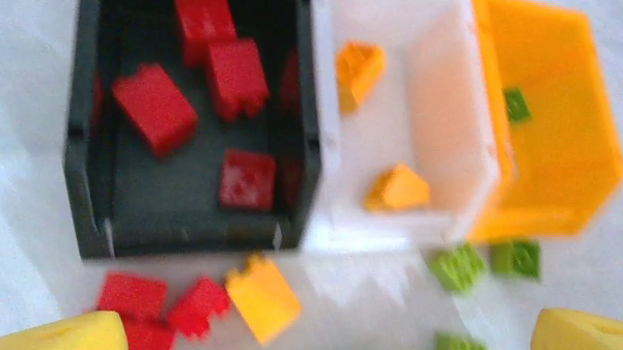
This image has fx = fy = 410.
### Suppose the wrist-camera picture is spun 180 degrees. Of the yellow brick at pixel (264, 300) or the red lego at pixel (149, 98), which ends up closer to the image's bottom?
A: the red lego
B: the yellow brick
A

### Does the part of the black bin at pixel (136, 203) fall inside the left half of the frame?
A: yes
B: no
A

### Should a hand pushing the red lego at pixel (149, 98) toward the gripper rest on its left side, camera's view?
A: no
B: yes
B

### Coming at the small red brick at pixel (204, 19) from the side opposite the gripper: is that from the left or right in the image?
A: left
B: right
A

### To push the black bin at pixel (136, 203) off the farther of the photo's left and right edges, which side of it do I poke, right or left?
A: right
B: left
B

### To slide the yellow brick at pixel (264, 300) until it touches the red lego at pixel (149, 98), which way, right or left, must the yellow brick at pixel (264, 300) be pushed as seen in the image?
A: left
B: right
A

